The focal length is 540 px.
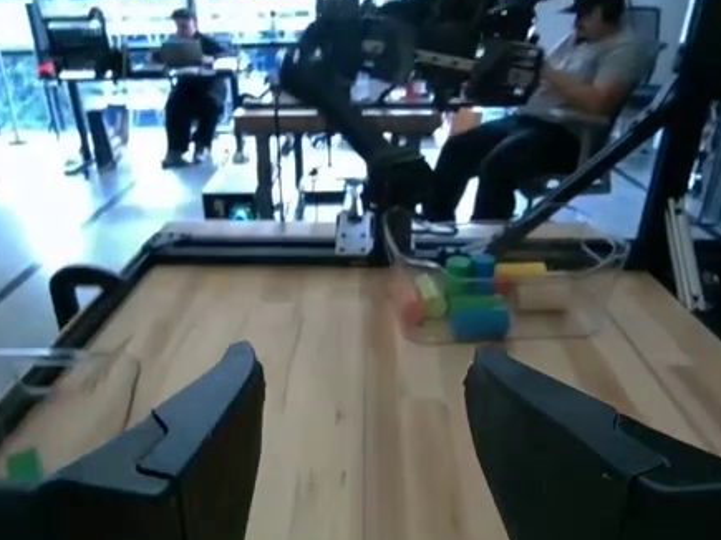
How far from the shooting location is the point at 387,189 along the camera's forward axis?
0.734m

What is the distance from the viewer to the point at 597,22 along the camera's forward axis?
222.9 centimetres

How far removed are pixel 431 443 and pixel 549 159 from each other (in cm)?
202.2

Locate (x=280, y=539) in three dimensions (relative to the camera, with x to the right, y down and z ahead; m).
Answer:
(-0.059, 0.197, 0.384)

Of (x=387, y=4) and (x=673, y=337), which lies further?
(x=673, y=337)

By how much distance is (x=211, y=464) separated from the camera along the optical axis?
2.60 inches

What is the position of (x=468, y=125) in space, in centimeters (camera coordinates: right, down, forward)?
(47.9, -65.3, 248.4)

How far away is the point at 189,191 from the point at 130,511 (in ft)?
13.487

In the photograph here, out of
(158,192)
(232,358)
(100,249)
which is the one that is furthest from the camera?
(158,192)

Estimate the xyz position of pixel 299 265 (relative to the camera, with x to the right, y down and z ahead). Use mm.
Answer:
(-94, -6, 807)

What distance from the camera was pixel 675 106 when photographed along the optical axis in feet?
2.295

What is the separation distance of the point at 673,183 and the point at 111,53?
4.076 metres

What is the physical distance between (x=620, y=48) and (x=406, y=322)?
1.977m

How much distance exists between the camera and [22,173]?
4.140 meters

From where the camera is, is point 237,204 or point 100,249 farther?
point 100,249

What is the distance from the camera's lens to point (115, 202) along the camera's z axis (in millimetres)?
3692

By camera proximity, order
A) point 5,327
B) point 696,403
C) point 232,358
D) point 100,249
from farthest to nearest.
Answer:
point 100,249, point 5,327, point 696,403, point 232,358

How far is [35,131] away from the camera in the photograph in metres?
4.288

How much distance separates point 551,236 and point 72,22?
13.514 ft

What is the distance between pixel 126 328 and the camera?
637mm

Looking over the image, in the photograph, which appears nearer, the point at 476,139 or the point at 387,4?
the point at 387,4

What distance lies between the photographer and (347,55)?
572mm

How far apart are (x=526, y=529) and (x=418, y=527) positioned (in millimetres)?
350
